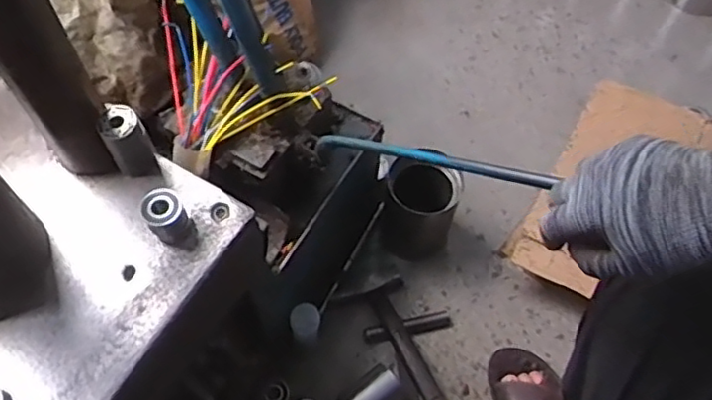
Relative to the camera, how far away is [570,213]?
17.44 inches

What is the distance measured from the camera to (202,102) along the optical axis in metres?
0.76

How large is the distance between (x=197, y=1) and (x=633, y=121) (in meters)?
0.82

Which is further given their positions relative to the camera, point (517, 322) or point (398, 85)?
point (398, 85)

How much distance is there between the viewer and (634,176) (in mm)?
416

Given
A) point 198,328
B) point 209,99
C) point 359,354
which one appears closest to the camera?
point 209,99

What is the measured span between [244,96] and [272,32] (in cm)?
44.3

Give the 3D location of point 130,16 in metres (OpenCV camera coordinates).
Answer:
(-0.278, -0.226, 0.769)

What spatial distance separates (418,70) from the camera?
1258mm

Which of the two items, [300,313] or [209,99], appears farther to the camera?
[300,313]

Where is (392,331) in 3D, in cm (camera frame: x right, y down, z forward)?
(5.7, 20.7, 98.9)

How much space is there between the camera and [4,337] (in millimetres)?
563

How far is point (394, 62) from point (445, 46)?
0.460 ft

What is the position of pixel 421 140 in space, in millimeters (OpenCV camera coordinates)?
(127, -116, 1210)

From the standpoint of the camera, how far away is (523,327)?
1.03 metres

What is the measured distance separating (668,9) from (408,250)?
0.86 m

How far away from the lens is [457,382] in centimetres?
98.7

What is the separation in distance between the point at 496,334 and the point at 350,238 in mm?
289

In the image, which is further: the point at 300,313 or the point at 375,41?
the point at 375,41

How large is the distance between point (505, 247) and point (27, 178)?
754 millimetres

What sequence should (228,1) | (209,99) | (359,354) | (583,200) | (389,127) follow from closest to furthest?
(583,200)
(228,1)
(209,99)
(359,354)
(389,127)

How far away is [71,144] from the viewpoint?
0.60m

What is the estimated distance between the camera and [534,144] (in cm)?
121.5
